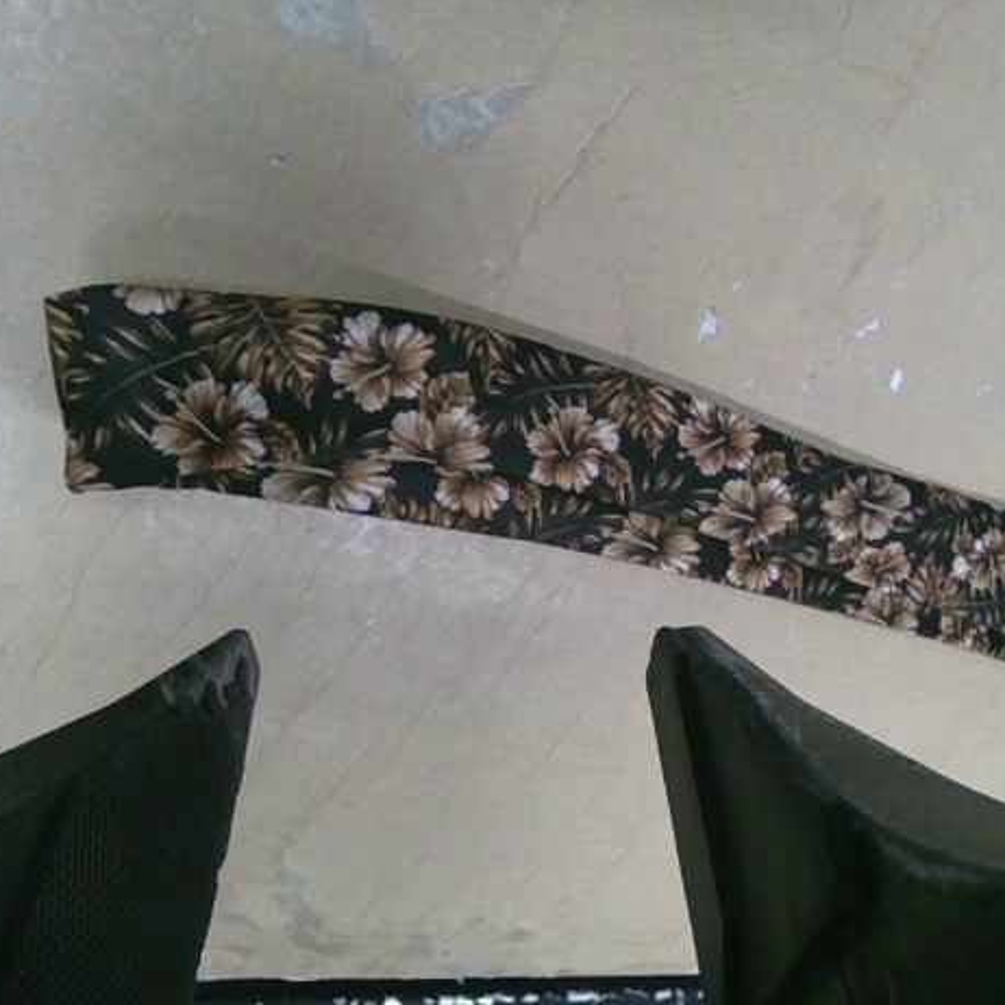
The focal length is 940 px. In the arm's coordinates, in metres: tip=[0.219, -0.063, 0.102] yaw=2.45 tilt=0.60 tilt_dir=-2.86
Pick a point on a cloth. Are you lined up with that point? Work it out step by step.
Cloth: at (349, 407)
Going straight down, the gripper lands at: (366, 495)
Offset right in the image ≈ -0.002 m
Offset up in the image ≈ 0.022 m
Image right, in the arm's axes = (cos(yaw), sin(yaw)) = (cos(2.45), sin(2.45)) = (-0.770, 0.638)
Image up, in the arm's axes = (-sin(yaw), cos(yaw)) = (-0.638, -0.770)
Move = offset right * image right + offset up * image up = -0.002 * (-0.770, 0.638) + 0.022 * (-0.638, -0.770) = (-0.012, -0.018) m
Target = tip + move = (0.219, -0.063) + (-0.012, -0.018) = (0.207, -0.081) m
Length of the move = sqrt((-0.012)^2 + (-0.018)^2) = 0.022 m
Lined up (within 0.02 m)? 0.022 >= 0.02, so no
